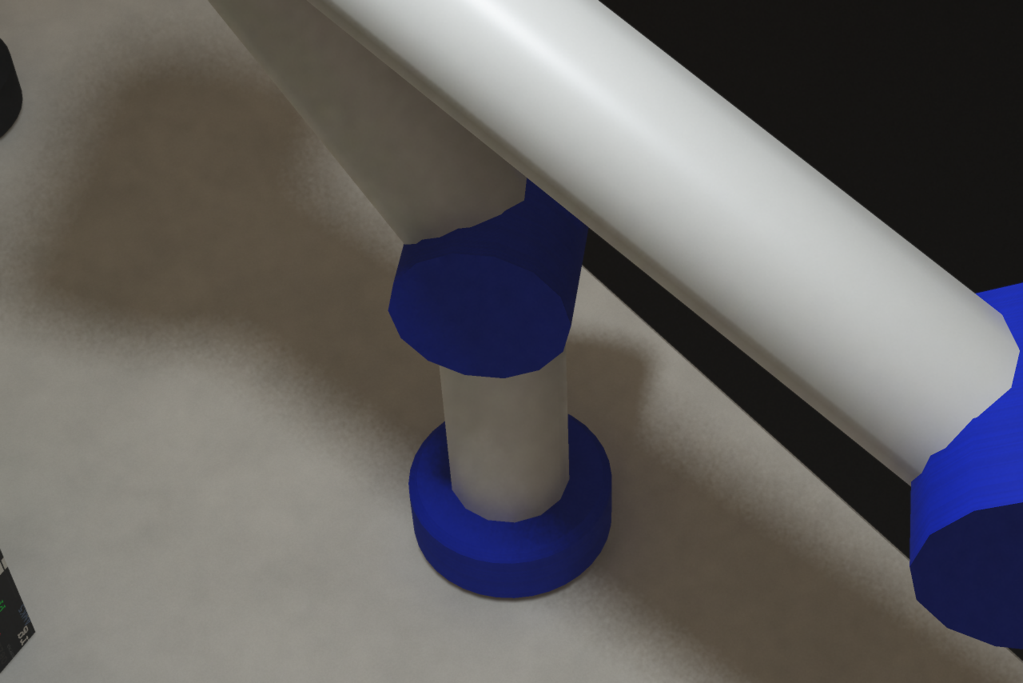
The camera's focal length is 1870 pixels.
Between the spot at (578,133) and the spot at (885,116), the one that lies farther from the camera is the spot at (885,116).
The distance from the camera to the spot at (10,270) is 98.6 cm.
The camera is separated from the spot at (561,553) by 81.8 cm.
The vector from the spot at (1,53) to the spot at (501,33) has a length of 60.2 cm.
In this image, the depth of the spot at (8,398) is roughly 92.7 cm.
The spot at (1,53) lies at roughly 105.0 cm from the camera.
